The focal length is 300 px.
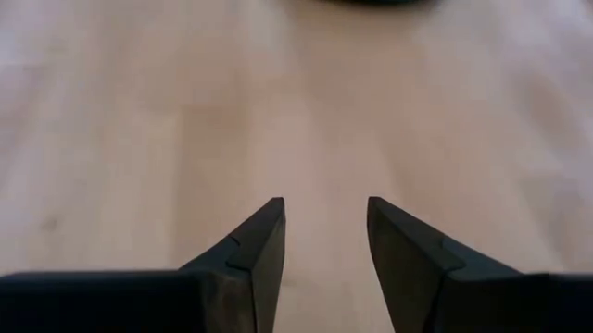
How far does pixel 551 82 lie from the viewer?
0.908ft

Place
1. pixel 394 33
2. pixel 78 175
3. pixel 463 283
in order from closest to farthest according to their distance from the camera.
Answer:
pixel 463 283 → pixel 78 175 → pixel 394 33

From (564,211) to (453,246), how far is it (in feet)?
0.65

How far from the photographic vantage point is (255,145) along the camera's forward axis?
0.20m

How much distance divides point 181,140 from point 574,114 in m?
0.32

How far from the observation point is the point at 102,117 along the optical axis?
0.656 ft

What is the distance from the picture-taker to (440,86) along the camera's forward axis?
0.26m

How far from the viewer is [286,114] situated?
219mm

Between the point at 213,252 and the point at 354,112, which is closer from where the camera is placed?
the point at 213,252

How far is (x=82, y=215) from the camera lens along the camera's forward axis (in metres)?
0.17

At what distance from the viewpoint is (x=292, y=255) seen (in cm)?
16.7

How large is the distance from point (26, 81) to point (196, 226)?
16.6 centimetres

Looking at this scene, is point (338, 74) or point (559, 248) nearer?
point (559, 248)

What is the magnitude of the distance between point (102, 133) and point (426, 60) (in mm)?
266

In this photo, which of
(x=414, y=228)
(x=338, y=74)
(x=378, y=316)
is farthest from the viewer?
(x=338, y=74)

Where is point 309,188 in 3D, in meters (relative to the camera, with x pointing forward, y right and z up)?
(0.190, 0.008, -0.013)

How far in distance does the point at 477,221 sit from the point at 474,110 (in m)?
0.10

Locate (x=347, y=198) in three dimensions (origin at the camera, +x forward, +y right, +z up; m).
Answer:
(0.190, 0.032, -0.019)

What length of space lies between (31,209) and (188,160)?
8.6 centimetres

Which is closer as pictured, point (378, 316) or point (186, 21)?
point (378, 316)

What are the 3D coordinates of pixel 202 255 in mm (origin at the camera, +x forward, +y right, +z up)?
(66, -21, -19)

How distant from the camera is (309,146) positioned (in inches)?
8.14

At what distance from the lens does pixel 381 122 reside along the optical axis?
226 mm
